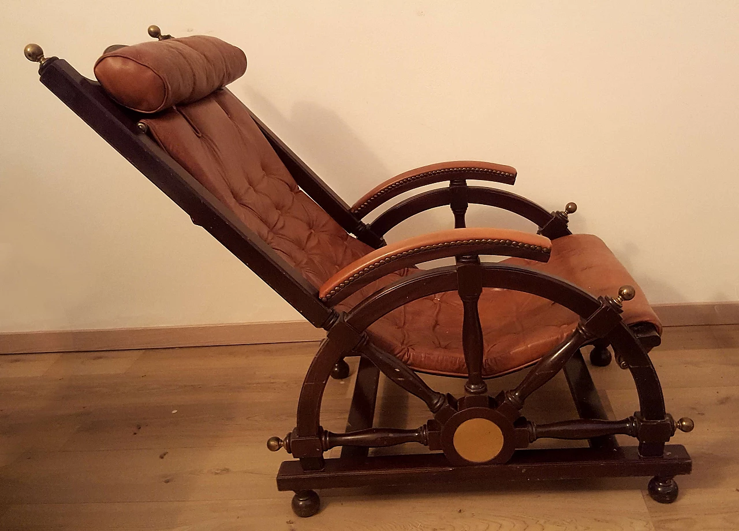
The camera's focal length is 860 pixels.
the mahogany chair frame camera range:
1.78 m
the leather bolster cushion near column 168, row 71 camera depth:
1.69 m
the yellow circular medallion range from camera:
1.81 m
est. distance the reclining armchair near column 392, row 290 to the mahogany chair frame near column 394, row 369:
0.18 m
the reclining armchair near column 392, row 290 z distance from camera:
1.71 m
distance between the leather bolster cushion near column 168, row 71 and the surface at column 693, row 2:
1.33 m
